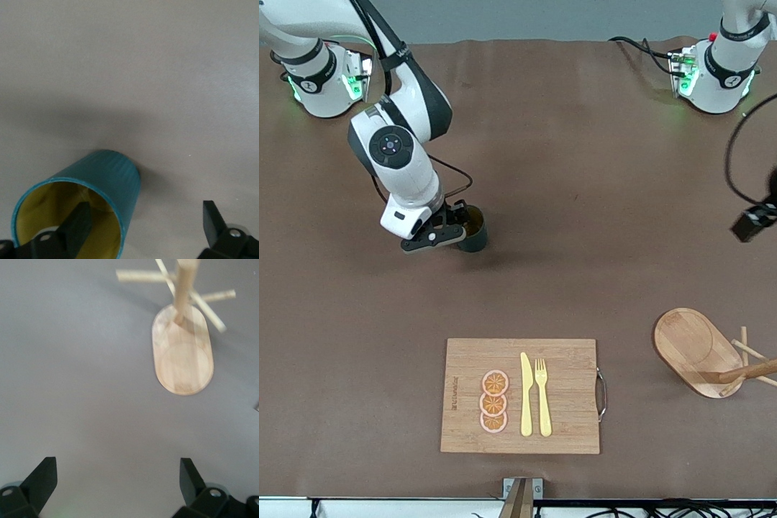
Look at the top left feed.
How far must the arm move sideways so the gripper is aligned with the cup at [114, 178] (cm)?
left by 2.7
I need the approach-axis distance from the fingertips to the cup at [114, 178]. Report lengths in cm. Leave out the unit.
1.1
